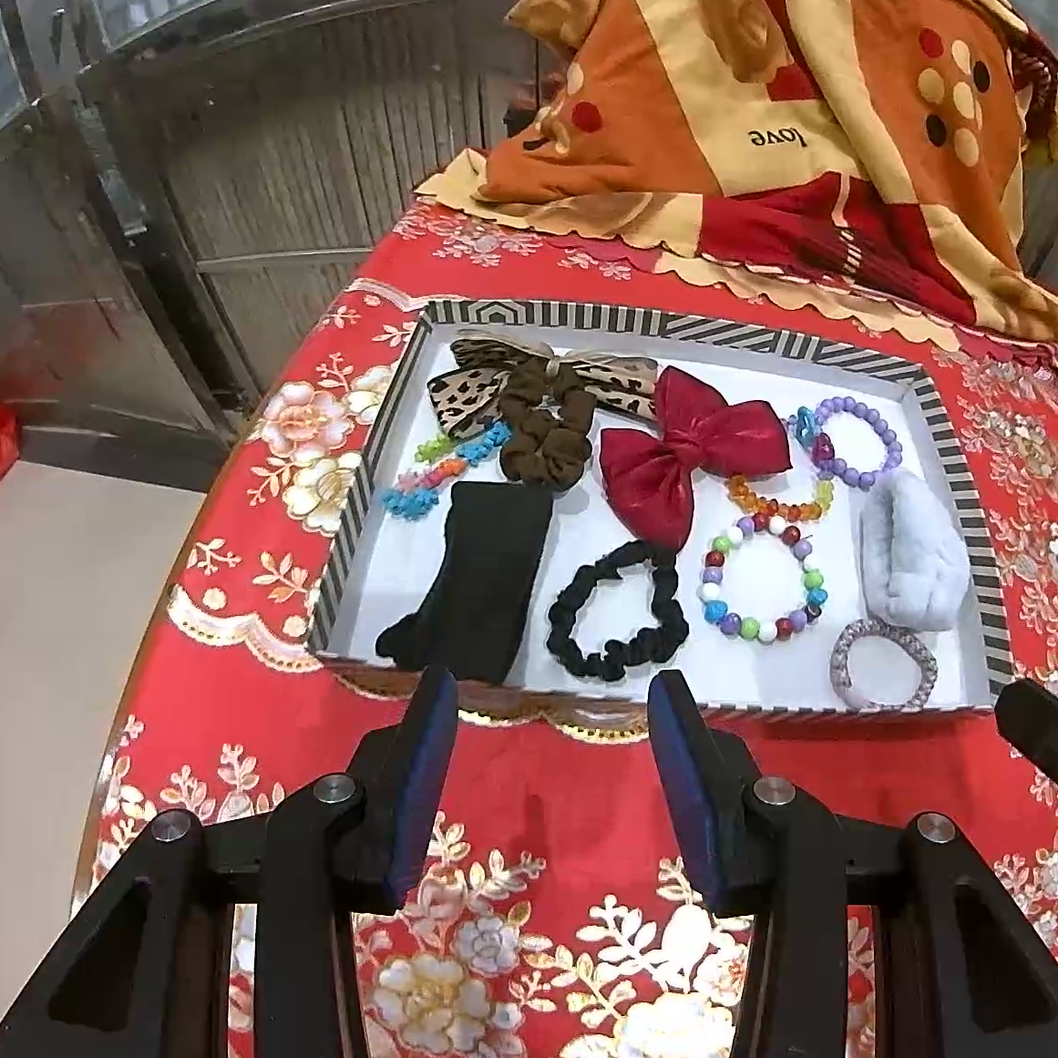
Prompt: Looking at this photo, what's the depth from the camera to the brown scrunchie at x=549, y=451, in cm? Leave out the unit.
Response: 26.6

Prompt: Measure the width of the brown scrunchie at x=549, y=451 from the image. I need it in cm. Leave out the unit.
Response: 4.3

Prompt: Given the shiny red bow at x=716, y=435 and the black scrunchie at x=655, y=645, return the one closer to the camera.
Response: black scrunchie

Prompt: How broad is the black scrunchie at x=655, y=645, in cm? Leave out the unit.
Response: 6.2

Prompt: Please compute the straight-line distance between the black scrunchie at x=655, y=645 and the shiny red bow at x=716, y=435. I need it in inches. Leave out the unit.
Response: 4.7

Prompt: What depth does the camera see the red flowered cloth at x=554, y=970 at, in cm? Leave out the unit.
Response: 18.4

